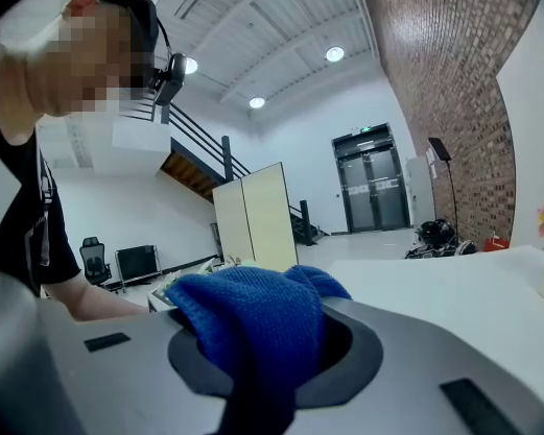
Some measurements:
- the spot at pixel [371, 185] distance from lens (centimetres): 445.3
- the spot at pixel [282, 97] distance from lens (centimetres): 556.9
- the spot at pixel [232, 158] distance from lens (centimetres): 403.4
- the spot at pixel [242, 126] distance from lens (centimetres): 609.8
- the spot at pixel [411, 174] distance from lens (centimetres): 295.9
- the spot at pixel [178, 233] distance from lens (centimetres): 392.8
